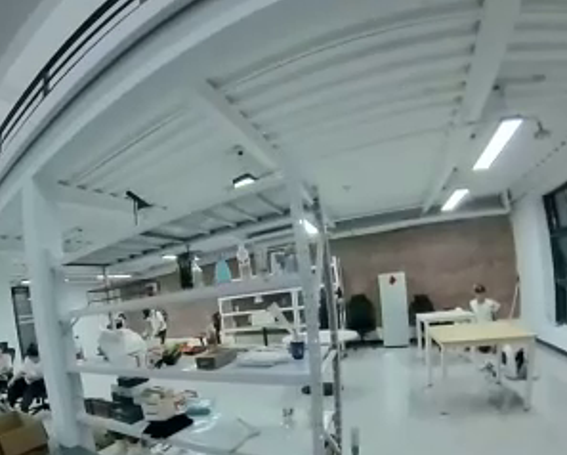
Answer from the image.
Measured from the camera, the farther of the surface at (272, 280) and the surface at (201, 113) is the surface at (201, 113).
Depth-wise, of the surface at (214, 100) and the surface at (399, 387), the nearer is the surface at (214, 100).
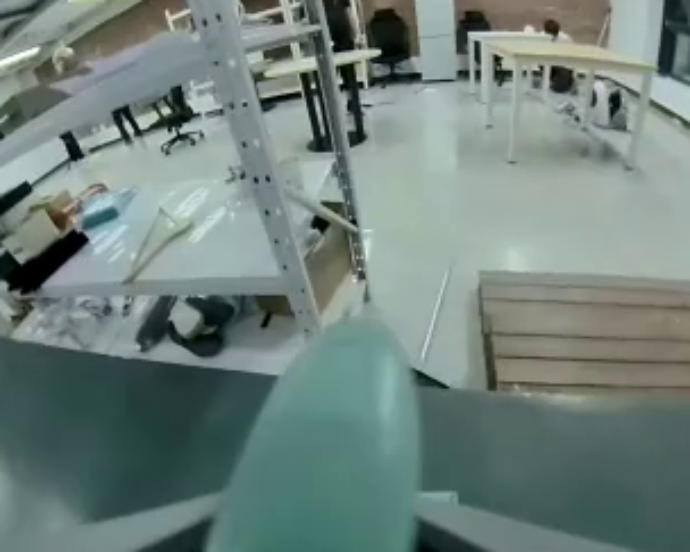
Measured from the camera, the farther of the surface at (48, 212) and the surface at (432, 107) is the surface at (432, 107).
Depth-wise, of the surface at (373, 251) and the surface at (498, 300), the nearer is the surface at (498, 300).
